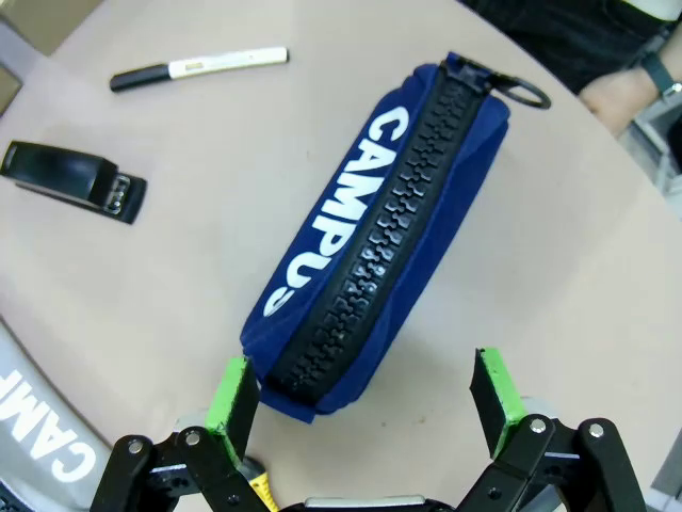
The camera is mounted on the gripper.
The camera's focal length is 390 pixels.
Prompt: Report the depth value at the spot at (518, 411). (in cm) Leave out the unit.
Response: 9.7

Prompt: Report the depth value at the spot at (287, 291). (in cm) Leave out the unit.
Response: 22.7

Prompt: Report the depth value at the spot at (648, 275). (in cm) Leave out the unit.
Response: 27.9

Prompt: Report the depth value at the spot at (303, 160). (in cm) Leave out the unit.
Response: 25.5

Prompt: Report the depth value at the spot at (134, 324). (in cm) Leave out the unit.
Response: 23.2

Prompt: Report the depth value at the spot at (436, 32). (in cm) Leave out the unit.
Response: 27.8

